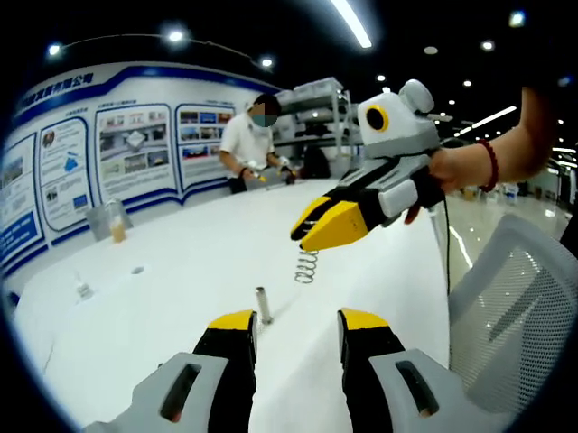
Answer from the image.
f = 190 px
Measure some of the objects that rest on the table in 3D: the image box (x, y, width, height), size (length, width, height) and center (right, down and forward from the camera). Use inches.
metal cylinder: [256, 287, 17, 38], [0.6, 0.2, 2.2], [-1.3, 4.6, 8.6] in

